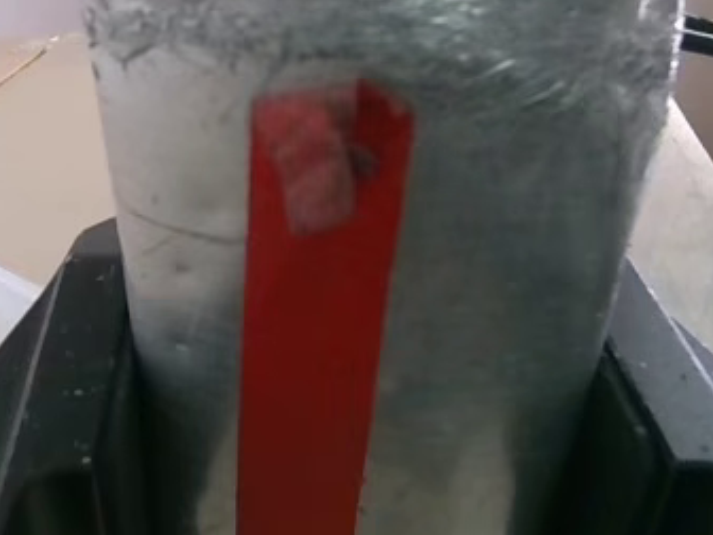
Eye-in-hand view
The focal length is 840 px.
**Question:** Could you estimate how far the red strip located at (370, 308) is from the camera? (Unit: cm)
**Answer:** Depth: 5.8 centimeters.

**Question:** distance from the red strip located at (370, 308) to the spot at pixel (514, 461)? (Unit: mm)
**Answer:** That's roughly 20 millimeters.

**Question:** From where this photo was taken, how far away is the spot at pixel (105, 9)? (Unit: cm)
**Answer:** Estimated at 5.7 centimeters.

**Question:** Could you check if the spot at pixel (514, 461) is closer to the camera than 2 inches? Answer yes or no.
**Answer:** no

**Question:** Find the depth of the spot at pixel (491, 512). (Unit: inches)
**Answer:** Around 2.8 inches.

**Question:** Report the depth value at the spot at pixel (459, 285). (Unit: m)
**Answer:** 0.059 meters from the camera.

